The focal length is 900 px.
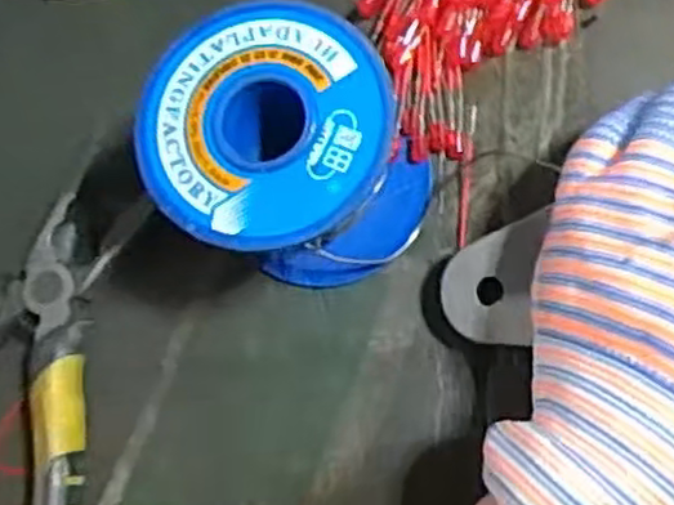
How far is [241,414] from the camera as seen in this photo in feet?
0.903

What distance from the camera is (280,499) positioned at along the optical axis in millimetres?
267

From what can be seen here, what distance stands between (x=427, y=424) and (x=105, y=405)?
0.095 meters

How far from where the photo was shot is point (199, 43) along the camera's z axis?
0.773ft

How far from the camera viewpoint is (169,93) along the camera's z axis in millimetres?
233

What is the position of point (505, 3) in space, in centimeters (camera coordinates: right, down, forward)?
(5.1, -7.7, 27.0)

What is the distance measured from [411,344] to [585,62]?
0.333 feet

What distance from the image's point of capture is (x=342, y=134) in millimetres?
220

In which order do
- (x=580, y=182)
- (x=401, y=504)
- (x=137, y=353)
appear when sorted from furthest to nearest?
(x=137, y=353), (x=401, y=504), (x=580, y=182)

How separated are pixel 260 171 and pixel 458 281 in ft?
0.216

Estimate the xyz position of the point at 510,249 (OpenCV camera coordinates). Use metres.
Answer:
(0.049, -0.001, 0.249)

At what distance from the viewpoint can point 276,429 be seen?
27.2cm

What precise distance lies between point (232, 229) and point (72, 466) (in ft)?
0.317

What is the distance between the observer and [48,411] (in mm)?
273

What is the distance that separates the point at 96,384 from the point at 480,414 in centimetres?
11.3

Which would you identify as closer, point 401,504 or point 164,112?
point 164,112

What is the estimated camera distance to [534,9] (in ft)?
0.881

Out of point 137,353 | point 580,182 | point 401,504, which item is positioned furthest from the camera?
point 137,353

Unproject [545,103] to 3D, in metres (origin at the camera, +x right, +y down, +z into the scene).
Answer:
(0.064, -0.046, 0.269)

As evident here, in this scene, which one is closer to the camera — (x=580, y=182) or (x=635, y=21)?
(x=580, y=182)

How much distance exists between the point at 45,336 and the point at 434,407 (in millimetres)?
114

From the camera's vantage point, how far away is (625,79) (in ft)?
0.869

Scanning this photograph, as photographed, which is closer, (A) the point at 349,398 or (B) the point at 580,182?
(B) the point at 580,182
